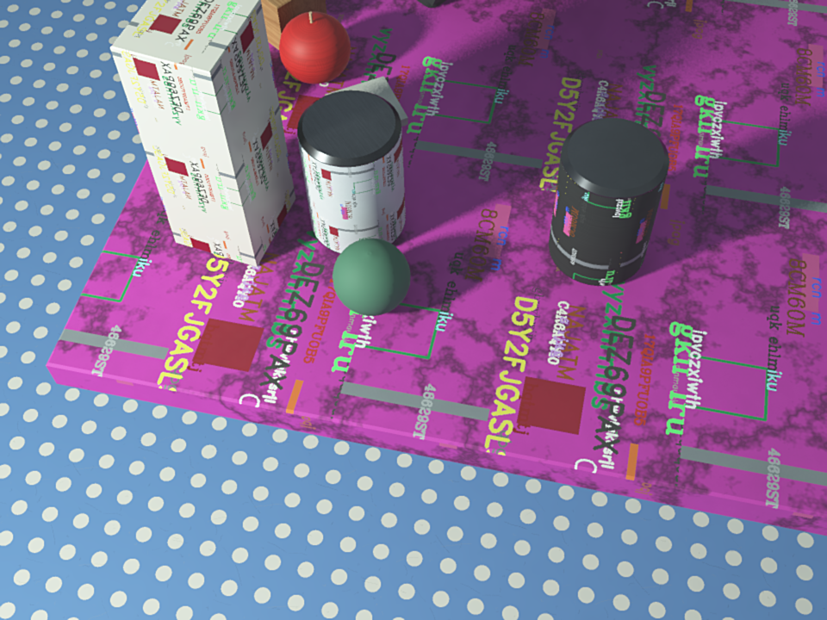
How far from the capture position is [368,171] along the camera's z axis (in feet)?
2.409

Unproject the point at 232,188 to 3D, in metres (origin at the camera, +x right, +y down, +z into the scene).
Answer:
(-0.127, -0.085, 0.737)

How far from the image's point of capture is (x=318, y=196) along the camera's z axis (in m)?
0.767

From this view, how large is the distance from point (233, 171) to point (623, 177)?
0.867 ft

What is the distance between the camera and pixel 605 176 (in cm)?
71.1

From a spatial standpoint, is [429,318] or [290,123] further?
[290,123]

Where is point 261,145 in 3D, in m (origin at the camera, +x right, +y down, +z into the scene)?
(-0.108, -0.118, 0.752)

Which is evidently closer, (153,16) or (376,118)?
(153,16)

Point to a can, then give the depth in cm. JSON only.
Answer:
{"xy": [606, 200], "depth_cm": 70.9}

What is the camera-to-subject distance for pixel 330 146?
28.78 inches

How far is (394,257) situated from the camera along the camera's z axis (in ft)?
2.461

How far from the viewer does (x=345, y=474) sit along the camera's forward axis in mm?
1649

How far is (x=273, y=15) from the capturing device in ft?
2.997

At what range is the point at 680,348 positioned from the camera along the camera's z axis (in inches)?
30.01

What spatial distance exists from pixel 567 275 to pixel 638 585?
0.885 meters

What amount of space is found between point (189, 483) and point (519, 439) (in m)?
1.030

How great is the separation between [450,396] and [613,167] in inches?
7.65

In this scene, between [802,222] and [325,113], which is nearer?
[325,113]
